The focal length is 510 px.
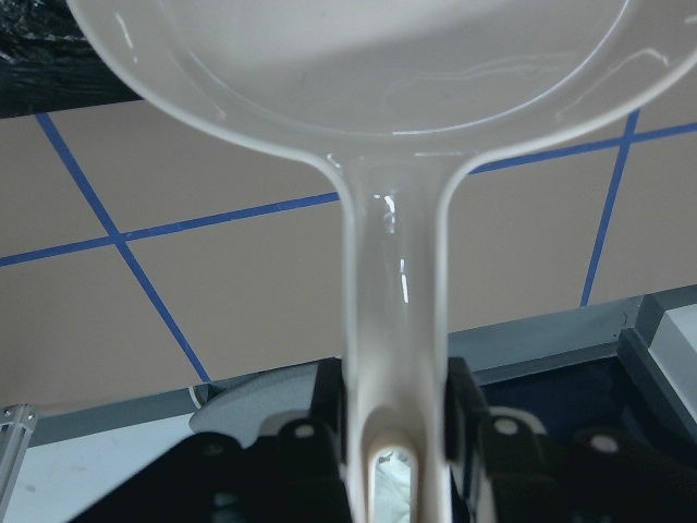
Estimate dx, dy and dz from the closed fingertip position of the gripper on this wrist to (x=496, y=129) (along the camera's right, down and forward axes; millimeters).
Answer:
(42, -90, 39)

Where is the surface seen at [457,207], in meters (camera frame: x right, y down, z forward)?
(0.098, -0.051, 0.495)

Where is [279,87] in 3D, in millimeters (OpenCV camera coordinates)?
(-31, -68, 202)

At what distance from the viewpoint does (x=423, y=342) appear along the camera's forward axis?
0.153 meters

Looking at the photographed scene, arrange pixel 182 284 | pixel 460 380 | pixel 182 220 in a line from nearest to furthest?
1. pixel 460 380
2. pixel 182 220
3. pixel 182 284

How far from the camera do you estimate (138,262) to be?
47.9 cm

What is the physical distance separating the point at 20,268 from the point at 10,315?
68 mm

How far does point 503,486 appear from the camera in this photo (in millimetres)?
82

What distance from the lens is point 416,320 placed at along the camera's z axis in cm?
15.4

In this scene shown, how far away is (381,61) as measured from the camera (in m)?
0.205

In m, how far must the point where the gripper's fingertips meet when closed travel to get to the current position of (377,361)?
0.011

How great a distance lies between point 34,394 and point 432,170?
61.0 cm

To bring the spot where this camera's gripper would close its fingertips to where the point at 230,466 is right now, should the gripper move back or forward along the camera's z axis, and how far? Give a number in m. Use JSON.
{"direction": "back", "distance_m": 0.060}

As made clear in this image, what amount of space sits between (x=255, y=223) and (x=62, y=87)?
0.218 m

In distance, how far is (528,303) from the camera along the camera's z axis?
612 millimetres

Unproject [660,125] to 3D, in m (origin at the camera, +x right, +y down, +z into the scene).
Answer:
(0.278, -0.123, 0.466)

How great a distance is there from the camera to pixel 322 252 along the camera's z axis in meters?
0.506

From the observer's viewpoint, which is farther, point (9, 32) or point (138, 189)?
point (138, 189)

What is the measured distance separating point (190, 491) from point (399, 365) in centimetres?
7.7

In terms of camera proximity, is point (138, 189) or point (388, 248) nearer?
point (388, 248)

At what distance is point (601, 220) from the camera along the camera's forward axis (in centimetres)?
53.7

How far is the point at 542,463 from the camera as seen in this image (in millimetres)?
91

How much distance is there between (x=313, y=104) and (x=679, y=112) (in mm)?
407

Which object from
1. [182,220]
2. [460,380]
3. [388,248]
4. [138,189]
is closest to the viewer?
[460,380]

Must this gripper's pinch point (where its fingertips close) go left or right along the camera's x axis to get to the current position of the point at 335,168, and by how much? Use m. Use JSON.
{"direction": "left", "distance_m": 0.018}

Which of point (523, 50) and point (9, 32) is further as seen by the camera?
point (9, 32)

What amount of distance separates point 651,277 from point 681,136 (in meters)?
0.201
